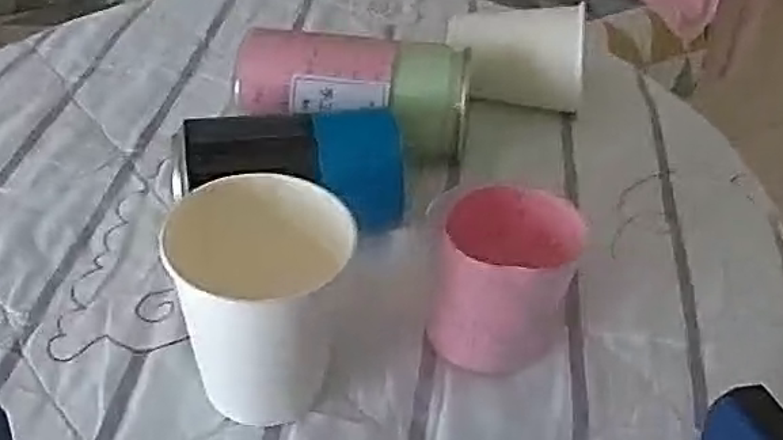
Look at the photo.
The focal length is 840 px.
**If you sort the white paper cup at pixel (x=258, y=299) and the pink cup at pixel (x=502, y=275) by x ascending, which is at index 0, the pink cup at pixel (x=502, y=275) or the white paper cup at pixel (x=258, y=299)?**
the white paper cup

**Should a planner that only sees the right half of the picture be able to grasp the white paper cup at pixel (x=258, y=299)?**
no

